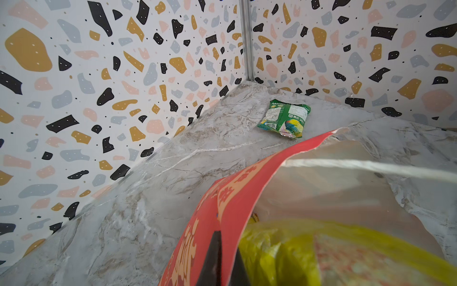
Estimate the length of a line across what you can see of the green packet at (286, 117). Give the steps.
Actual size ~ 12.2 cm
Edge pixels: (267, 111), (304, 123)
Apparent size = sqrt((304 - 267)**2 + (123 - 111)**2) = 39 px
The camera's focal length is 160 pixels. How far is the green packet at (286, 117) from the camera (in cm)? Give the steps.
Distance from the camera = focal length * actual size / apparent size = 160 * 12.2 / 39 = 50.1 cm
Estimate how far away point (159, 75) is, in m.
0.490
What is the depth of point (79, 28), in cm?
33.8
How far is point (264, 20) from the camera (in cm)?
60.1
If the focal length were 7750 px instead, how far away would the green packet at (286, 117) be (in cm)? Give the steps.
Distance from the camera = focal length * actual size / apparent size = 7750 * 12.2 / 39 = 2424.4 cm
